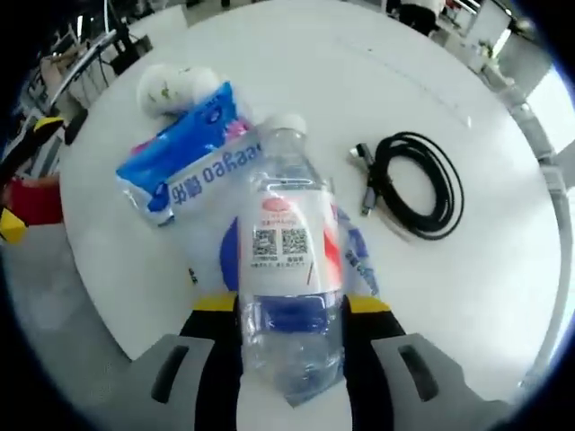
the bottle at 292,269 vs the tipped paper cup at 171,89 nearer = bottle
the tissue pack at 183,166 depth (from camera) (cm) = 14.3
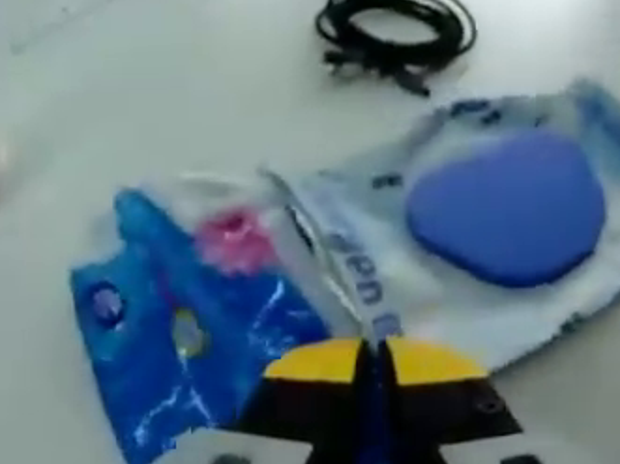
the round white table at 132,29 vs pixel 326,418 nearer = pixel 326,418
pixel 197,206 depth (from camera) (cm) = 17.6
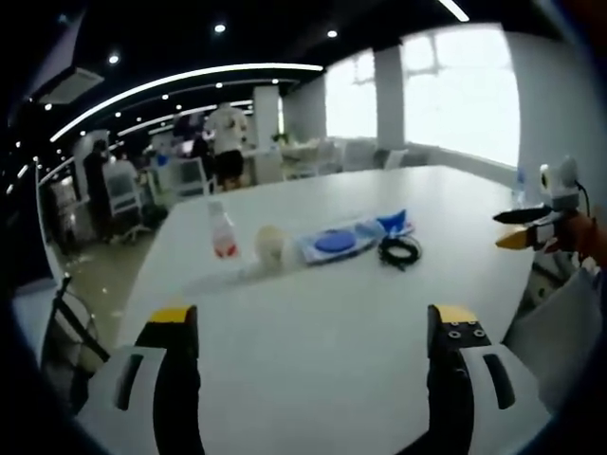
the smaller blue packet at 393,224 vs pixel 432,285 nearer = pixel 432,285
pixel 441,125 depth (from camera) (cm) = 195.9
